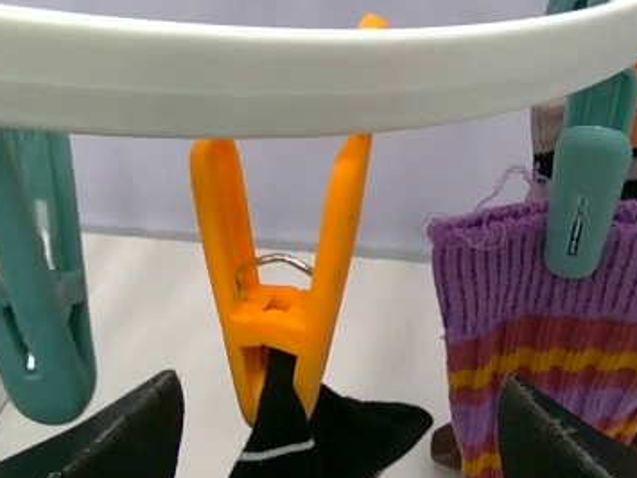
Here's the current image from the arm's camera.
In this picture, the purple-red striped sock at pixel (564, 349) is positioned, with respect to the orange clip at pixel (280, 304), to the right.
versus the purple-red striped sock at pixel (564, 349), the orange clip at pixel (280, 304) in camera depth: closer
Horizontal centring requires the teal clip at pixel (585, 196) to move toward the left.
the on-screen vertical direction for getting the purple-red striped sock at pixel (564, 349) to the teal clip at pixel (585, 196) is up
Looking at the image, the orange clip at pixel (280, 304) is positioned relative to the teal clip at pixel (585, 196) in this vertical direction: down.
